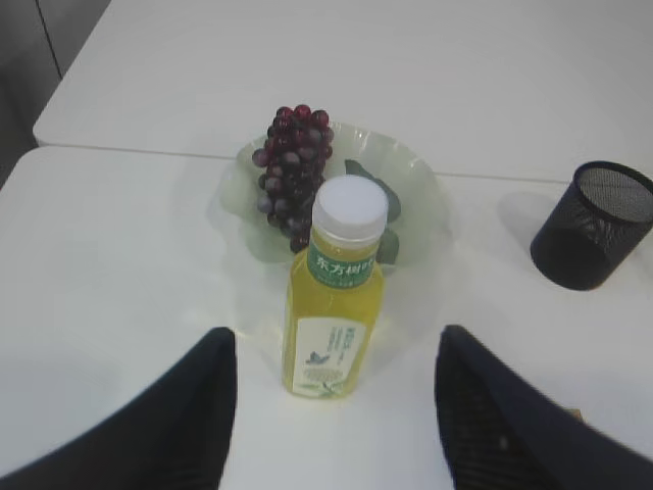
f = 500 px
Check whether the bottle sits less than 39 cm away from the jaw tips. Write 1 for yes and 0 for no.
Answer:
1
